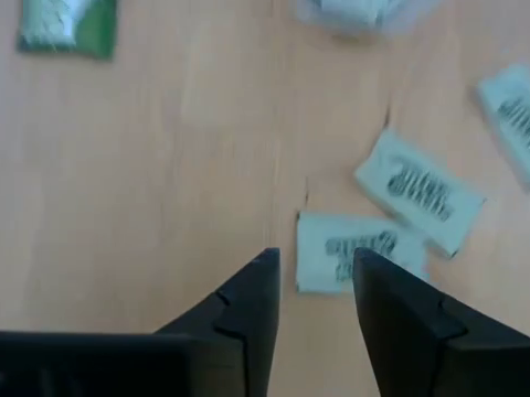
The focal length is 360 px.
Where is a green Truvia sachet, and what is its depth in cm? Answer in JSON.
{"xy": [65, 25], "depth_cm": 15.4}
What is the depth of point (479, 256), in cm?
16.9
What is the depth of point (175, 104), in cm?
15.7
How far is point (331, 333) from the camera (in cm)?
15.1
